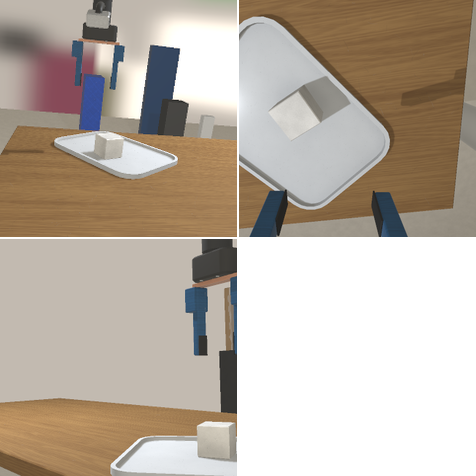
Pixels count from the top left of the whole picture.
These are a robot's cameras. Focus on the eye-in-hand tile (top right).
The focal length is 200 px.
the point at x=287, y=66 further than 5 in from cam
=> Yes
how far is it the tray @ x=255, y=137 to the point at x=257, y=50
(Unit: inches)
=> 5.2 in
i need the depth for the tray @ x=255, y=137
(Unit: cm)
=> 29.8 cm
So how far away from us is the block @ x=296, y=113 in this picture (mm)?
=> 243 mm
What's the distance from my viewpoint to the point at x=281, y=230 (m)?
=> 1.493 m
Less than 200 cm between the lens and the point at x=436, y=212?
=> Yes
